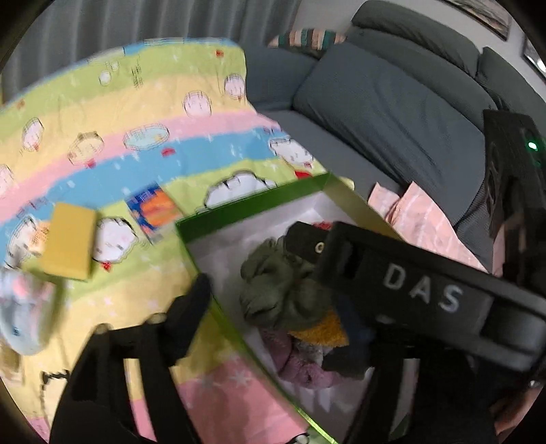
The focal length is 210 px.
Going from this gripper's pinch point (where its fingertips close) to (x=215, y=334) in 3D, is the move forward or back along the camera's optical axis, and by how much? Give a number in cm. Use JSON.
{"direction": "forward", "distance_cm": 4.1}

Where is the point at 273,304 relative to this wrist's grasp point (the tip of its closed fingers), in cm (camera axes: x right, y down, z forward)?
(0.0, 2.0, 0.5)

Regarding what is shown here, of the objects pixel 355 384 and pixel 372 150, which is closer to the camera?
pixel 355 384

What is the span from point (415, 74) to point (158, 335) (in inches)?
34.02

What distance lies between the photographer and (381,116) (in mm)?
490

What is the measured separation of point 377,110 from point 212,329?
646mm

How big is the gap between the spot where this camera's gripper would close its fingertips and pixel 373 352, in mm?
80

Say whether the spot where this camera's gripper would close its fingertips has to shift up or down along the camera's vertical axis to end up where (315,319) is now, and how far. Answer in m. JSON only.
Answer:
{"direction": "down", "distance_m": 0.029}

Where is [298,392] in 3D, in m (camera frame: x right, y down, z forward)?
(0.023, 0.154, 0.146)

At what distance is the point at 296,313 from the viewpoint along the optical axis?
132 mm

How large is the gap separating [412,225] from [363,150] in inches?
10.97

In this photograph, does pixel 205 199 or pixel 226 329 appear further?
pixel 205 199

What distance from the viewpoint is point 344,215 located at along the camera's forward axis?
0.267m

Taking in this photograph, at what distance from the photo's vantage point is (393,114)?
0.473m

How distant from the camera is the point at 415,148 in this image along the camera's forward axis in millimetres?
455

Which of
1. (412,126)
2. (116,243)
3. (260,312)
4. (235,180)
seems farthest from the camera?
(412,126)

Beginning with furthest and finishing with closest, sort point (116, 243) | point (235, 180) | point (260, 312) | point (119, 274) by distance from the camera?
point (235, 180) > point (116, 243) > point (119, 274) > point (260, 312)

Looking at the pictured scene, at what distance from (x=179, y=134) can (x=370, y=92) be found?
1.806 ft

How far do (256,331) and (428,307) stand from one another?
17.1cm

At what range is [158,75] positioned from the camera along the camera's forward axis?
1.155 ft

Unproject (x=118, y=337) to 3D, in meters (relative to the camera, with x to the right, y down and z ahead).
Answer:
(-0.069, 0.051, 0.064)

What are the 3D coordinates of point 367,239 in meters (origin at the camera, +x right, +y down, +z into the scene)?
(0.027, 0.005, 0.056)

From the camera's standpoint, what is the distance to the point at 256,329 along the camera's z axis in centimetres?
18.2

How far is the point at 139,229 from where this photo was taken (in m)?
0.224

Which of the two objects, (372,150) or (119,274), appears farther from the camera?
(372,150)

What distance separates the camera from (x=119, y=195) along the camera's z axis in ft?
0.803

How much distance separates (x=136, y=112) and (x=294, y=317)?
20.22 inches
